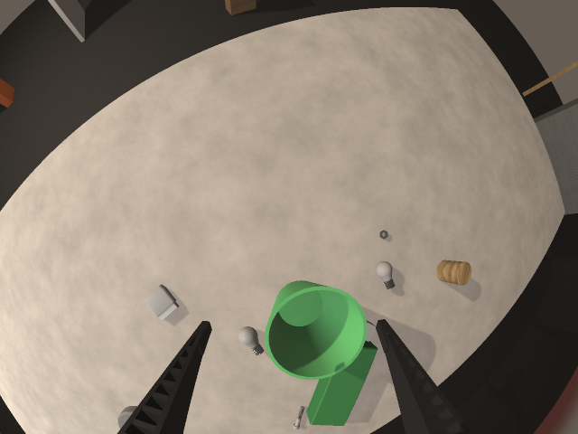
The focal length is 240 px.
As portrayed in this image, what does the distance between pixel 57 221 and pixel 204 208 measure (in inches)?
9.83

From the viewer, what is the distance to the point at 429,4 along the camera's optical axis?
1.326 meters

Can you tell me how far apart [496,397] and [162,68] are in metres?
3.353

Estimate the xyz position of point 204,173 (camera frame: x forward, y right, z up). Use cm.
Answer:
(27.5, -10.1, 5.2)

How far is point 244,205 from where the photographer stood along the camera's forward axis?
27.7cm

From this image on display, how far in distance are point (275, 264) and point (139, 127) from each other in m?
0.257

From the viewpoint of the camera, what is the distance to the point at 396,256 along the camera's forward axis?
0.291 meters

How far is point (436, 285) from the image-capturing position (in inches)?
11.58

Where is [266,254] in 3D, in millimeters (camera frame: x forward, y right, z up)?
(275, -25, -43)

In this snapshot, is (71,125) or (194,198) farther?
(71,125)

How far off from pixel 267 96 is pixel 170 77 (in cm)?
15.0

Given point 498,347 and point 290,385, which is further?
point 498,347

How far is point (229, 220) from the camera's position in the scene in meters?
0.274

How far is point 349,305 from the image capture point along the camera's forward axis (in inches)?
7.74

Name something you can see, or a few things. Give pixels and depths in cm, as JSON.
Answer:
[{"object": "plug", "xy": [162, 302], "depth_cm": 24.7}, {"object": "bolt", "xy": [298, 419], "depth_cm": 25.1}, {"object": "block", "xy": [340, 391], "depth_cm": 23.6}, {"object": "cylinder", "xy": [454, 272], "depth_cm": 25.6}, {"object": "bulb", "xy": [250, 339], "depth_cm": 24.3}, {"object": "cup", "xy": [314, 330], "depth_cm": 25.1}]

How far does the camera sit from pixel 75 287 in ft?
0.791

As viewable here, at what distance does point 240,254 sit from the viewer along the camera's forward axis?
0.272 m

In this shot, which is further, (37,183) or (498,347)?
(498,347)
